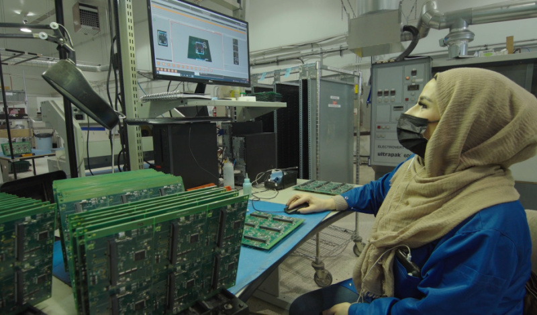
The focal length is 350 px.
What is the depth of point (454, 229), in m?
0.911
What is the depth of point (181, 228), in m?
0.784
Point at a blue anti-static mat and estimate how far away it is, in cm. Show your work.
Location: (248, 253)
Opposite edges: (54, 273), (326, 215)
Apparent size = sqrt((326 - 54)**2 + (273 - 215)**2) = 278 px
Physical size ~ 85.0 cm
Depth = focal length * physical size / apparent size = 350 * 85.0 / 278 = 107.0 cm
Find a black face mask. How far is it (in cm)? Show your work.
Location: (413, 133)
Opposite edges: (407, 114), (421, 158)
Apparent size = sqrt((421 - 407)**2 + (158 - 114)**2) = 46 px
Physical size ~ 14.6 cm
Depth = focal length * physical size / apparent size = 350 * 14.6 / 46 = 111.1 cm
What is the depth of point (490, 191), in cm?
91.4
